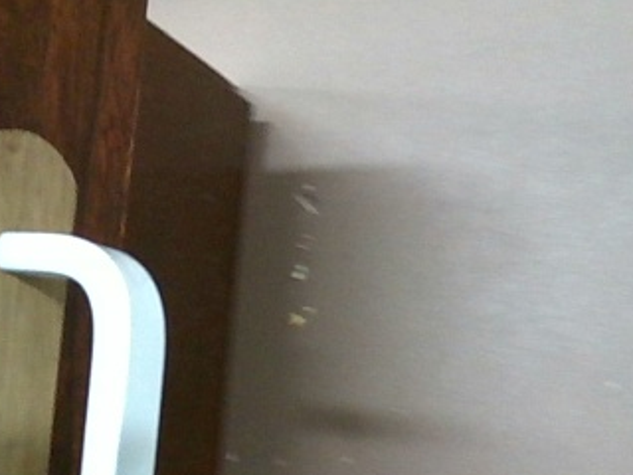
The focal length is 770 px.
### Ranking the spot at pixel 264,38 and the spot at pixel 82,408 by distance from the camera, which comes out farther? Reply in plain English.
For the spot at pixel 264,38 versus the spot at pixel 82,408, the deeper object is the spot at pixel 264,38.

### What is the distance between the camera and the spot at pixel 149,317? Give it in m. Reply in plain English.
The distance from the camera to the spot at pixel 149,317 is 0.146 metres.

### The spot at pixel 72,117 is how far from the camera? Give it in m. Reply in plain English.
The camera sees the spot at pixel 72,117 at a depth of 0.193 metres.

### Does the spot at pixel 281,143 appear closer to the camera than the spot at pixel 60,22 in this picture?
No.

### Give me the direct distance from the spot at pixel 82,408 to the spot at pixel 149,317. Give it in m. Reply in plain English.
The distance from the spot at pixel 82,408 to the spot at pixel 149,317 is 0.057 metres.

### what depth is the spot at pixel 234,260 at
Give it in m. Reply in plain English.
The spot at pixel 234,260 sits 0.301 metres from the camera.

